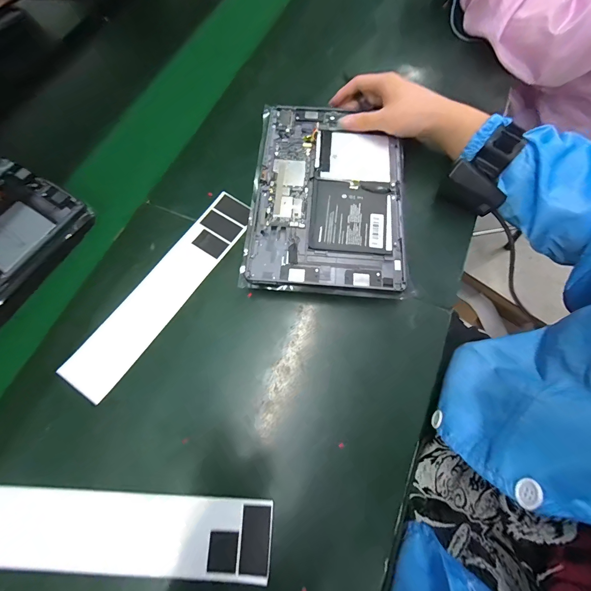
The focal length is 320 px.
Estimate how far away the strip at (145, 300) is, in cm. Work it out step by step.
Edge pixels: (245, 204), (75, 388)
True span ≈ 28.5 cm
Span in pixels = √((245 - 75)² + (388 - 204)²) = 251 px
Depth = focal length × true span / span in pixels = 320 × 28.5 / 251 = 36.3 cm
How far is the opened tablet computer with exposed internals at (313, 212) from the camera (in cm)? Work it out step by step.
Edge pixels: (325, 107), (325, 294)
True span ≈ 21.9 cm
Span in pixels = 294 - 107 = 187 px
Depth = focal length × true span / span in pixels = 320 × 21.9 / 187 = 37.5 cm
